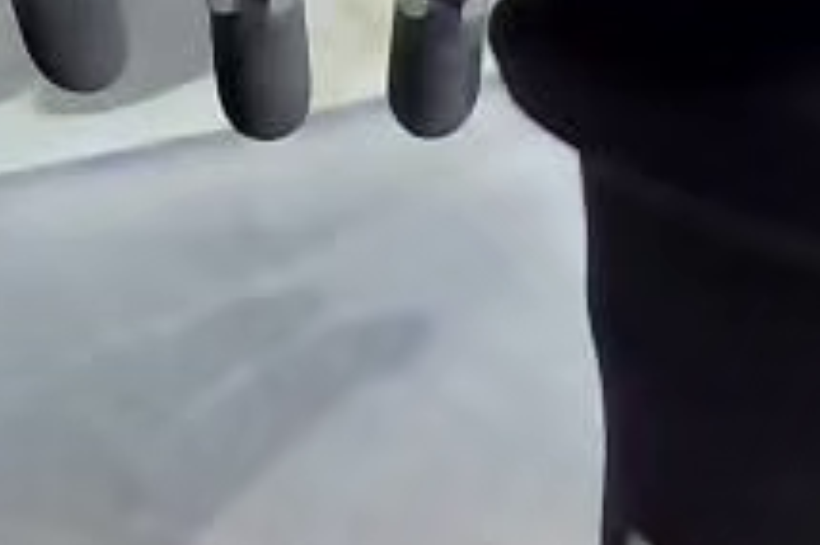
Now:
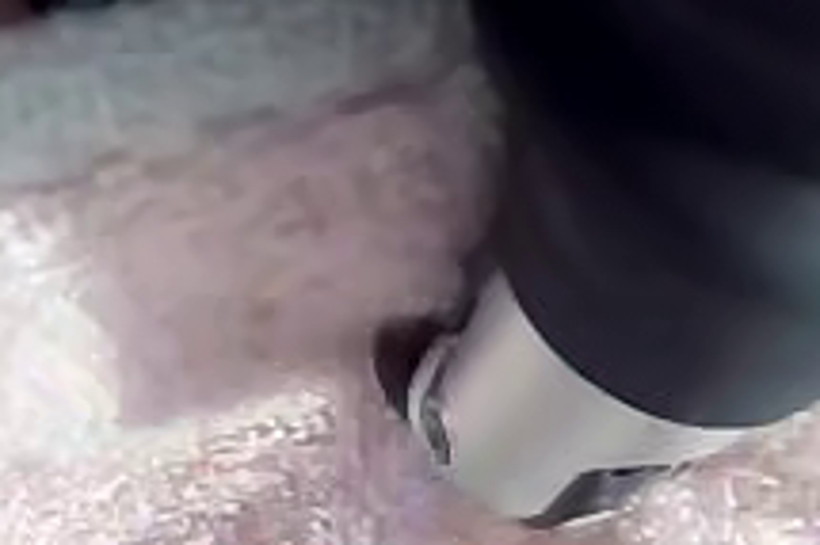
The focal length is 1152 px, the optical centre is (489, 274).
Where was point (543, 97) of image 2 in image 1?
on the gripper
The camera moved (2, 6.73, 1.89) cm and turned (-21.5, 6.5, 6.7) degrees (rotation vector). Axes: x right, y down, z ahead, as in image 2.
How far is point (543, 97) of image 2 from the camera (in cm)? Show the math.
Match in image 1: it moves with the camera, so can't triangulate
Depth by eye: about 7.2 cm
